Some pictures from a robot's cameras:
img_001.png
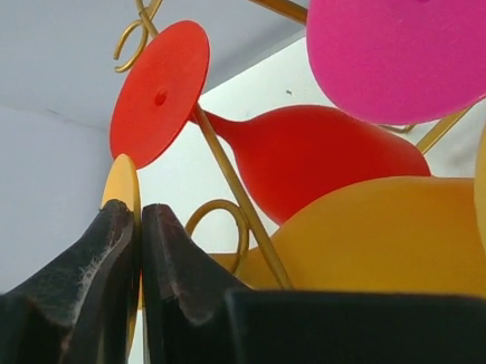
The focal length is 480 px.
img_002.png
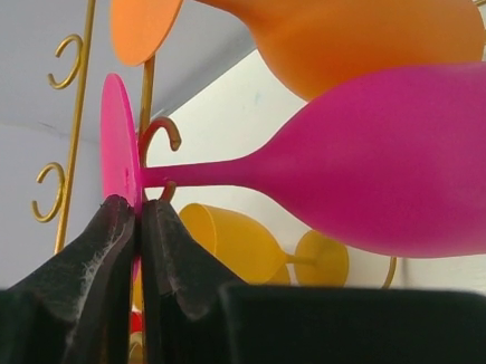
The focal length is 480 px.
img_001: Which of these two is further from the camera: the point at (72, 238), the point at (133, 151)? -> the point at (72, 238)
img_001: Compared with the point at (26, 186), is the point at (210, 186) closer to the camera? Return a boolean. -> true
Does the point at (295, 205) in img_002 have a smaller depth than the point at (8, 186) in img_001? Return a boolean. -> true
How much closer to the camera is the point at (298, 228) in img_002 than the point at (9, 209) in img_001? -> 14.2 inches
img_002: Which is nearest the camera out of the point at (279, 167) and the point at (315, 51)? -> the point at (279, 167)
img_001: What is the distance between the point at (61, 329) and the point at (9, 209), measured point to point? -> about 40.1 inches
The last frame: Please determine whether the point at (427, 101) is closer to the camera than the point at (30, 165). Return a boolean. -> true
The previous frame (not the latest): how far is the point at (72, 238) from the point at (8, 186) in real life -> about 7.1 inches
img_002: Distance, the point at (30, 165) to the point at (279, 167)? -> about 35.1 inches
